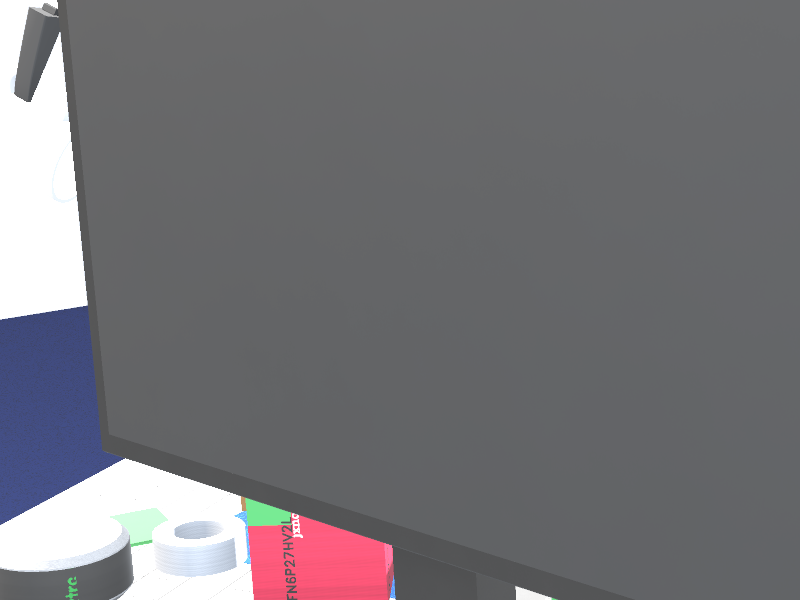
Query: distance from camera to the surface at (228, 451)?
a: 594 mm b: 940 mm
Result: b
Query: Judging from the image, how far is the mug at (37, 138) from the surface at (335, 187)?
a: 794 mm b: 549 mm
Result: a
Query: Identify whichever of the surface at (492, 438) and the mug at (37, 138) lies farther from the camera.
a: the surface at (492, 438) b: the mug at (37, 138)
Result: b
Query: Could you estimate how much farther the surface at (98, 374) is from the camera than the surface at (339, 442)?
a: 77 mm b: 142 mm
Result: b
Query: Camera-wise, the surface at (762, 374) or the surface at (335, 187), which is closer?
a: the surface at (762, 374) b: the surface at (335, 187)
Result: a
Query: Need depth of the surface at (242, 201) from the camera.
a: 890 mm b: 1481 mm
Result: a
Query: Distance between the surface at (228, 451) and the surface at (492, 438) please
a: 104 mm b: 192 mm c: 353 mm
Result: b
